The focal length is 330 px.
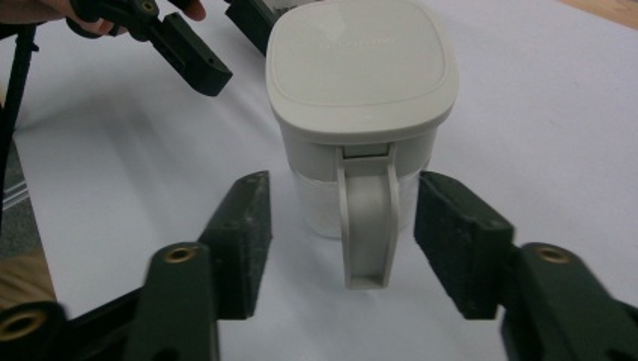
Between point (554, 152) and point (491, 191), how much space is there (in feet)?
0.196

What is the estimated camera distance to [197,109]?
295 millimetres

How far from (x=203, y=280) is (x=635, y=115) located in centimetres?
32.0

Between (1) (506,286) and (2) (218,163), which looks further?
(2) (218,163)

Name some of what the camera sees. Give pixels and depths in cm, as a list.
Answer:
- beige square lid [361, 98]: 12.3 cm

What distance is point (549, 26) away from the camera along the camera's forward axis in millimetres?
310

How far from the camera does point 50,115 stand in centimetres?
31.5

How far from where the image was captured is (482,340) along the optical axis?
16.8 centimetres

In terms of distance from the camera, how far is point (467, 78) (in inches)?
11.04

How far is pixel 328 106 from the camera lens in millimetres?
122

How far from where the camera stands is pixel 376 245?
140 mm

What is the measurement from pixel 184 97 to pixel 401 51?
236mm

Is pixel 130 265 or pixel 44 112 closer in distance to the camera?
pixel 130 265

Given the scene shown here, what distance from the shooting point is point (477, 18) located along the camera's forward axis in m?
0.328

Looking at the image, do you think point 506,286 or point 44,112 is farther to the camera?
point 44,112

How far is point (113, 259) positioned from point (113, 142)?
11.6 centimetres

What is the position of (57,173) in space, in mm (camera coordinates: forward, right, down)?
(269, -216, -6)

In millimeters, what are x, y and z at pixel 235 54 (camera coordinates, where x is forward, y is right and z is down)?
(336, -85, -131)
